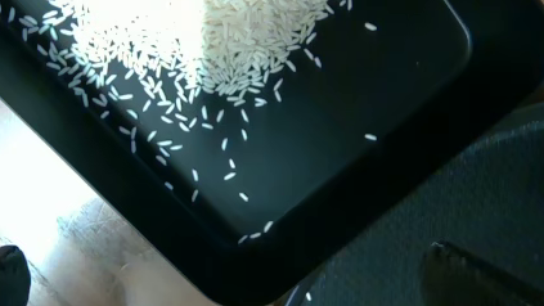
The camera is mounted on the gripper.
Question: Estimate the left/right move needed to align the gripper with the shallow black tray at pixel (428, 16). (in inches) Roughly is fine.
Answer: 4in to the right or so.

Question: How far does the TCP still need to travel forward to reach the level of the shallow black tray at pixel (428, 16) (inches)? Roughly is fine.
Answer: Estimated 5in.

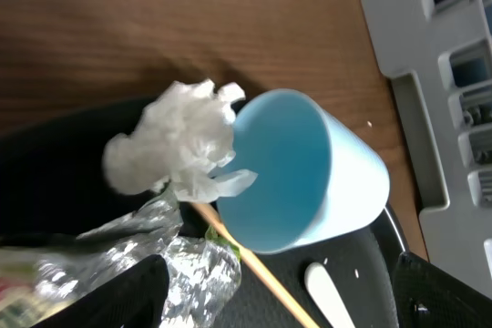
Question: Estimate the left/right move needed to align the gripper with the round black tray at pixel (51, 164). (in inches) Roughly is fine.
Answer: 4in to the left or so.

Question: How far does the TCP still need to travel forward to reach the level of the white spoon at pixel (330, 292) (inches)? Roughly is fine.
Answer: Estimated 3in.

